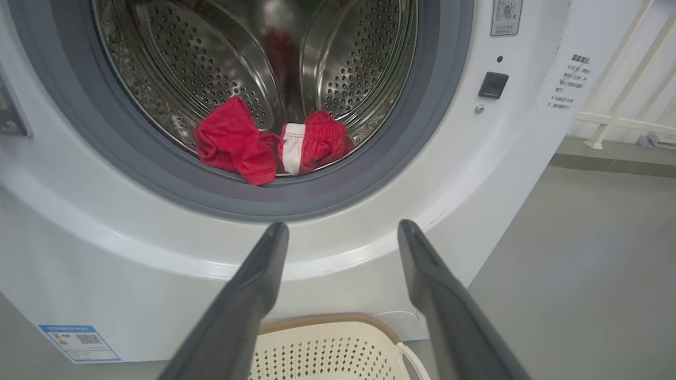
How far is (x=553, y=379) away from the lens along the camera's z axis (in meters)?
0.480

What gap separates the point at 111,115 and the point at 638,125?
6.832 feet

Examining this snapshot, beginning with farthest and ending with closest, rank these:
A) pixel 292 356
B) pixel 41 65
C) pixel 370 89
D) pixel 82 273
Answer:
pixel 370 89
pixel 292 356
pixel 82 273
pixel 41 65

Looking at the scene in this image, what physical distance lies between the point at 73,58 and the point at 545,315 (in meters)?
0.863

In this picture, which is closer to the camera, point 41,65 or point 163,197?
point 41,65

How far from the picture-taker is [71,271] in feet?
0.913

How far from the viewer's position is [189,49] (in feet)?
1.712

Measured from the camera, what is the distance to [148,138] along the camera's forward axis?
28.0cm

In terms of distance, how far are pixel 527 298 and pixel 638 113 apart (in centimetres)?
143.9

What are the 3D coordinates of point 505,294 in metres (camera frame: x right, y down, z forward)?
(0.398, 0.249, 0.634)

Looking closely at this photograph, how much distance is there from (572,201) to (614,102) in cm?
68.5

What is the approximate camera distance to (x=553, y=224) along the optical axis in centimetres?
89.9

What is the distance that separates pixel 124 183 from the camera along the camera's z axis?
25.2cm

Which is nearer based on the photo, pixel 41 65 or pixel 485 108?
pixel 41 65

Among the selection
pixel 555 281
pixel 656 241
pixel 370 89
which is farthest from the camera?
pixel 656 241

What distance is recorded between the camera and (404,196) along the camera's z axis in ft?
1.007

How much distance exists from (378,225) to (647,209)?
4.725 ft

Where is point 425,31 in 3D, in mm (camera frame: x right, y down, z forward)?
(73, -131, 232)

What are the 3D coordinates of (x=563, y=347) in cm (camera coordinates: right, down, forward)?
(47.1, 32.8, 53.5)

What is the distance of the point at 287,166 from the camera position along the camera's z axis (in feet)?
1.107

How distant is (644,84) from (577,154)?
0.450 m

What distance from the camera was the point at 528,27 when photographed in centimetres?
22.4
